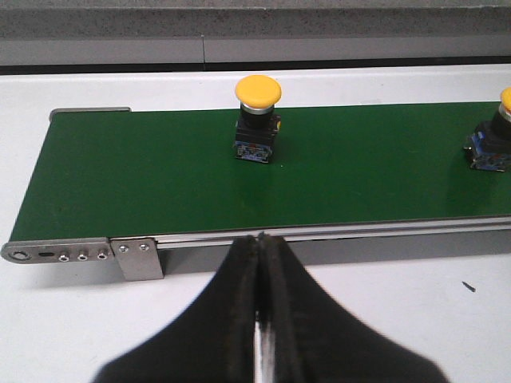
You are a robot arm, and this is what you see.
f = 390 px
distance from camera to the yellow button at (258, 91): 32 cm.
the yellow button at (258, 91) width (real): 4 cm.
